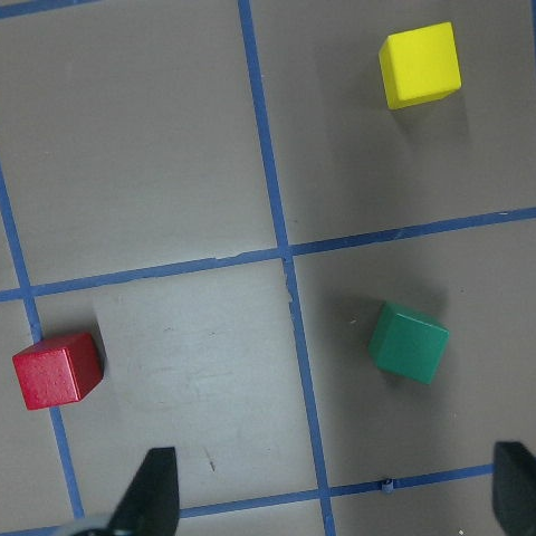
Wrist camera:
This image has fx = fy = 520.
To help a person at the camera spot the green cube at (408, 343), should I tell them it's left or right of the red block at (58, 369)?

Right.

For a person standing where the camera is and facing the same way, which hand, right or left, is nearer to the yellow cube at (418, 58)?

Right.

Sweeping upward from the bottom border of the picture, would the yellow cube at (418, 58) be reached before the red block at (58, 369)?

No.

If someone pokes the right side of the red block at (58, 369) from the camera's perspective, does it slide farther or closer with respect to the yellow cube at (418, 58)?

Farther.

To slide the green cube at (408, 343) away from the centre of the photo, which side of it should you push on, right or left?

Left.

